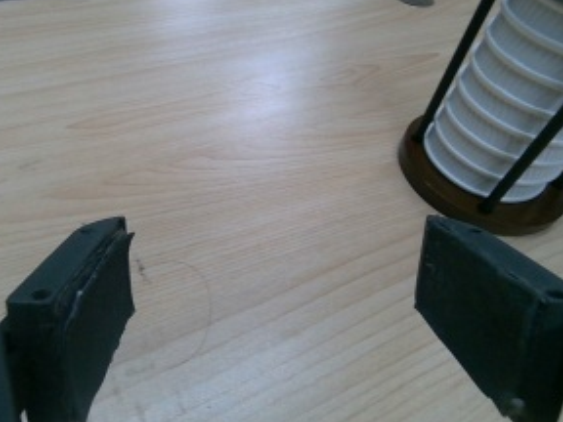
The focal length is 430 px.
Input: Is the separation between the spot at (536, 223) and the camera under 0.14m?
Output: No.
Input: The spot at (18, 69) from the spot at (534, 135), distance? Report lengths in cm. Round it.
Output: Approximately 33cm.
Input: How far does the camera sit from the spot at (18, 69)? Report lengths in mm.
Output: The spot at (18, 69) sits about 282mm away.
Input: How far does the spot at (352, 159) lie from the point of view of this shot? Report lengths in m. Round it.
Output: The spot at (352, 159) sits about 0.29m away.
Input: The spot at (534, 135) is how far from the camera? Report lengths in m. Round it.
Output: It's roughly 0.23m from the lens.
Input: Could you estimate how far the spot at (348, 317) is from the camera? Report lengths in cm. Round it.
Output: Its depth is about 21cm.
